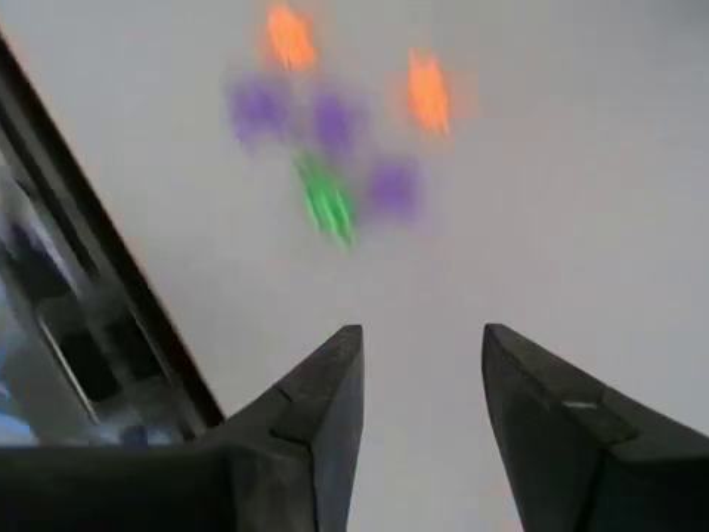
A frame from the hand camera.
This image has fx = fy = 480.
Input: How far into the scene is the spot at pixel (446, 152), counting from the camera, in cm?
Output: ~19.8cm
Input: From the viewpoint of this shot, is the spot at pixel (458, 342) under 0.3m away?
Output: yep
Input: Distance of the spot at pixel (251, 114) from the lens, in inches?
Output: ~8.4in
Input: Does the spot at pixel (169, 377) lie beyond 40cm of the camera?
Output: nope
